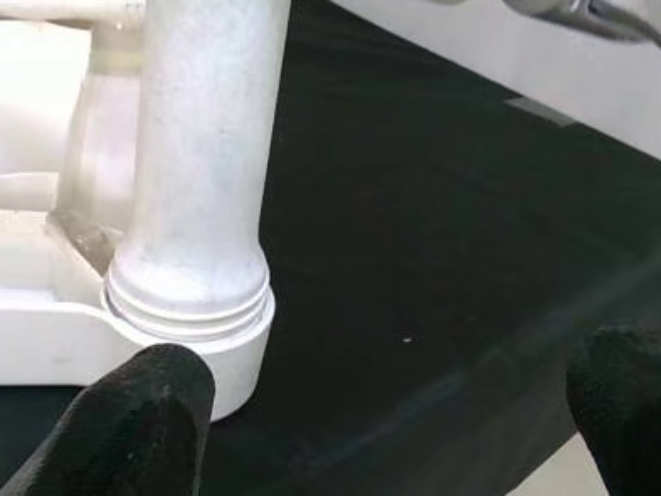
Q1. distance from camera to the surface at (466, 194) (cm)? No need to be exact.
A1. 50 centimetres or so.

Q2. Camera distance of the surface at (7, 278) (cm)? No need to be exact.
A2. 27 centimetres, roughly.

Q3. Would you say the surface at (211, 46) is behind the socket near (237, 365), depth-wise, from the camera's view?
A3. No

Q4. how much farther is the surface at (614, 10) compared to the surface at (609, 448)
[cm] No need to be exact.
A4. It's 12 centimetres deeper.

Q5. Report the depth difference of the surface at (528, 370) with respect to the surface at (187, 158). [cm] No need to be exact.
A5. Approximately 14 centimetres.

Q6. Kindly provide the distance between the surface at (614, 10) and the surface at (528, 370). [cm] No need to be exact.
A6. I'd say 22 centimetres.

